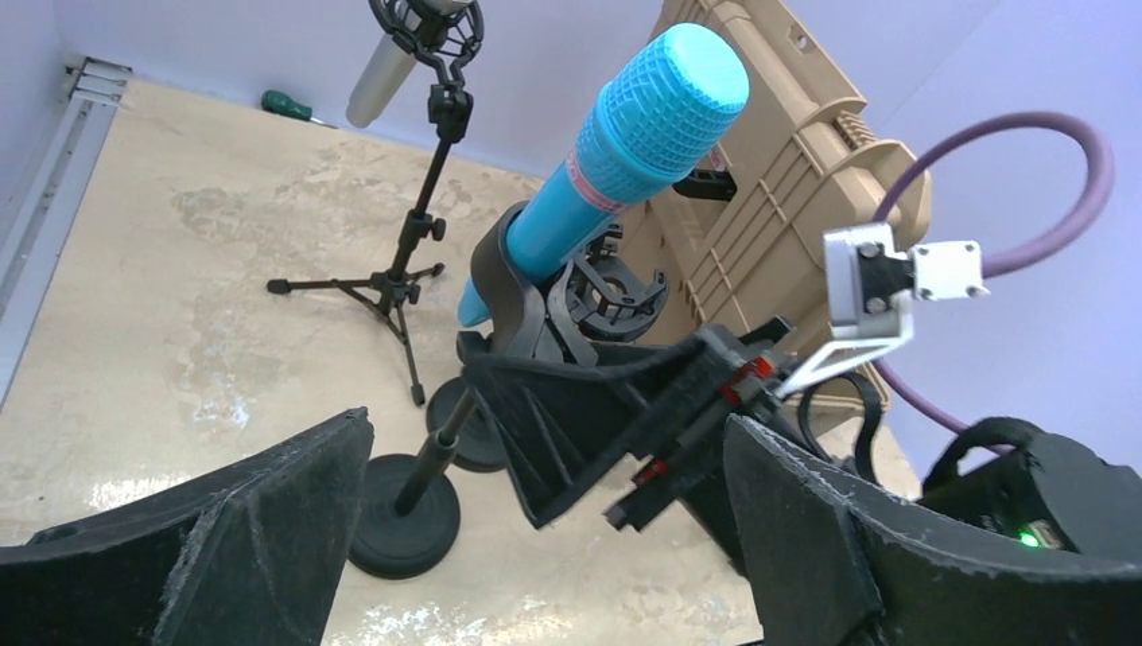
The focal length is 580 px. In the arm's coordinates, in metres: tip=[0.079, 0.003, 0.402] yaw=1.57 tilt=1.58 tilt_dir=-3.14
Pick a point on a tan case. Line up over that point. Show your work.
Tan case: pixel (815, 168)
Where the gripper would land: below the picture
Offset right in the picture: about 0.218 m
Offset up in the picture: about 0.297 m
Picture right, in the arm's axes = (cos(yaw), sin(yaw)) = (cos(1.57), sin(1.57)) = (0.001, 1.000)
Picture up, in the arm's axes = (-sin(yaw), cos(yaw)) = (-1.000, 0.001)
Move = offset right * picture right + offset up * picture up = 0.218 * (0.001, 1.000) + 0.297 * (-1.000, 0.001) = (-0.297, 0.218) m
New position = tip + move = (0.079, 0.003) + (-0.297, 0.218) = (-0.218, 0.221) m
Distance to move = sqrt((-0.297)^2 + 0.218^2) = 0.368 m
Lined up before moving (within 0.02 m)? 0.368 >= 0.02, so no
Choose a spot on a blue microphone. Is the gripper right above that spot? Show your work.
Blue microphone: pixel (672, 101)
Where the gripper would land: below the picture
Offset right in the picture: about 0.019 m
Offset up in the picture: about 0.099 m
Picture right, in the arm's axes = (cos(yaw), sin(yaw)) = (cos(1.57), sin(1.57)) = (0.001, 1.000)
Picture up, in the arm's axes = (-sin(yaw), cos(yaw)) = (-1.000, 0.001)
Move = offset right * picture right + offset up * picture up = 0.019 * (0.001, 1.000) + 0.099 * (-1.000, 0.001) = (-0.099, 0.019) m
New position = tip + move = (0.079, 0.003) + (-0.099, 0.019) = (-0.020, 0.022) m
Distance to move = sqrt((-0.099)^2 + 0.019^2) = 0.101 m
Lined up (within 0.02 m)? 0.101 >= 0.02, so no
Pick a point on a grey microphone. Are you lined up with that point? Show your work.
Grey microphone: pixel (391, 66)
Where the gripper would land: below the picture
Offset right in the picture: about -0.097 m
Offset up in the picture: about 0.399 m
Picture right, in the arm's axes = (cos(yaw), sin(yaw)) = (cos(1.57), sin(1.57)) = (0.001, 1.000)
Picture up, in the arm's axes = (-sin(yaw), cos(yaw)) = (-1.000, 0.001)
Move = offset right * picture right + offset up * picture up = -0.097 * (0.001, 1.000) + 0.399 * (-1.000, 0.001) = (-0.399, -0.097) m
New position = tip + move = (0.079, 0.003) + (-0.399, -0.097) = (-0.320, -0.094) m
Distance to move = sqrt((-0.399)^2 + (-0.097)^2) = 0.411 m
Lined up (within 0.02 m)? 0.411 >= 0.02, so no
